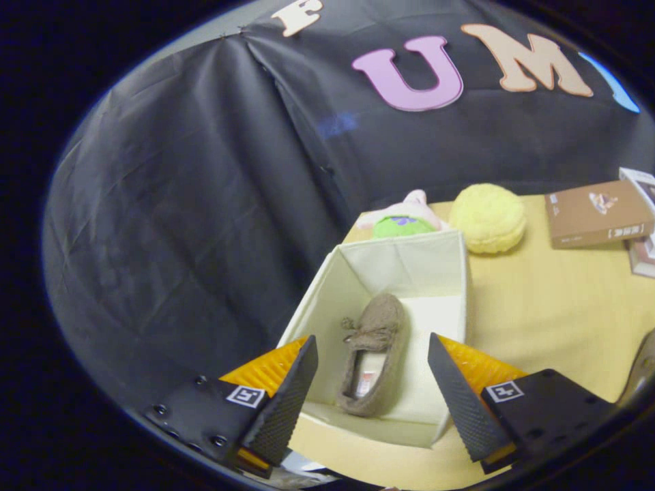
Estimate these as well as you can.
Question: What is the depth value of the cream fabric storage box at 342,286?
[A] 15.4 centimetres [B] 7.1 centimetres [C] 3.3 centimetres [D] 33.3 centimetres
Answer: [D] 33.3 centimetres

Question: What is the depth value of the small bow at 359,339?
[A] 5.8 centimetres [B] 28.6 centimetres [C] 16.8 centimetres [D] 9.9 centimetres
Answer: [B] 28.6 centimetres

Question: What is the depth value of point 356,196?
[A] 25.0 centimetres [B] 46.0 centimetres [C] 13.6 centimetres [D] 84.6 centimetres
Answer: [D] 84.6 centimetres

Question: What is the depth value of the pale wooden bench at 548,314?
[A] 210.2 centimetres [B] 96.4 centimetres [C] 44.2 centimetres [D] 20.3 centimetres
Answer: [D] 20.3 centimetres

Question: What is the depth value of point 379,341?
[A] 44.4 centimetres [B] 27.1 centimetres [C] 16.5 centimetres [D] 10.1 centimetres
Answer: [B] 27.1 centimetres

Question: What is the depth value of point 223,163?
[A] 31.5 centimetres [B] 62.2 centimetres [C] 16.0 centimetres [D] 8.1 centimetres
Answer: [B] 62.2 centimetres

